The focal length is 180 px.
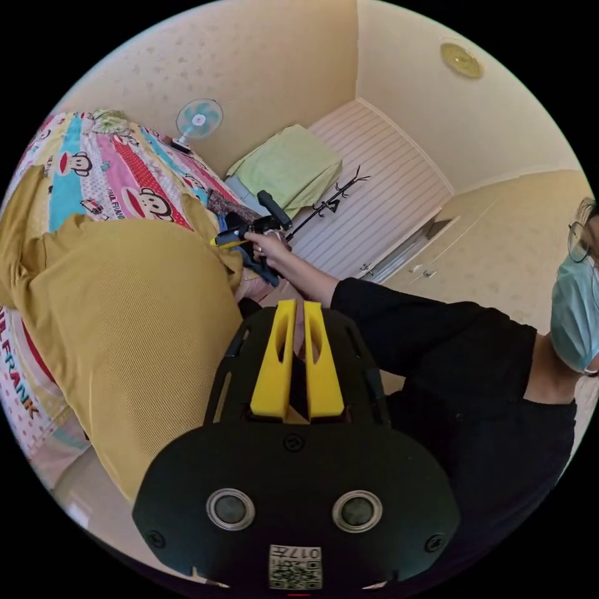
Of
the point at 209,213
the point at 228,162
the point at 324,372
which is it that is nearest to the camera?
the point at 324,372

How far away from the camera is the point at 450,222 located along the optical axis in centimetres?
121.3

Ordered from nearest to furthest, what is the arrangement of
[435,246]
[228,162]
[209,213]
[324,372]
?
[324,372], [209,213], [435,246], [228,162]

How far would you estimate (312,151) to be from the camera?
158.6 cm

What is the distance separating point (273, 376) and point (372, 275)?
175.0 centimetres

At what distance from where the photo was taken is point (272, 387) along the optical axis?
0.069 meters

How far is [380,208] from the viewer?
1.963 m

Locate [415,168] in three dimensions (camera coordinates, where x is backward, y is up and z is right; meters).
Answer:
(-1.678, 1.910, 1.590)

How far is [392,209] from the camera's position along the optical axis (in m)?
1.941

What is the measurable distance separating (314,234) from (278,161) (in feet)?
3.318

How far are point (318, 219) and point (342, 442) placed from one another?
2.377m

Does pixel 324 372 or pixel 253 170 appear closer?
pixel 324 372

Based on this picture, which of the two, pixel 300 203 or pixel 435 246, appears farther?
pixel 300 203

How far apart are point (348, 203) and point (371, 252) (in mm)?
716

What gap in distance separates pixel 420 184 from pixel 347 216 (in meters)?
1.215

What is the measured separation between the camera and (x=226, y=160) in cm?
147.0

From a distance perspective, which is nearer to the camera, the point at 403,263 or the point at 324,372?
the point at 324,372

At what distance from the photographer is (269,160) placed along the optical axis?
1.588 m

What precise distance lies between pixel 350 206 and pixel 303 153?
35.07 inches

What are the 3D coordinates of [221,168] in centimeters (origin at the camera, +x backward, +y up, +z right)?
(-154.9, 159.6, -92.2)

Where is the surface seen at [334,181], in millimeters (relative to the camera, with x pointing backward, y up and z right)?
(-1823, 1535, 415)

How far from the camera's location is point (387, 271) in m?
1.562

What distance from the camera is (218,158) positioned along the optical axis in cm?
137.8
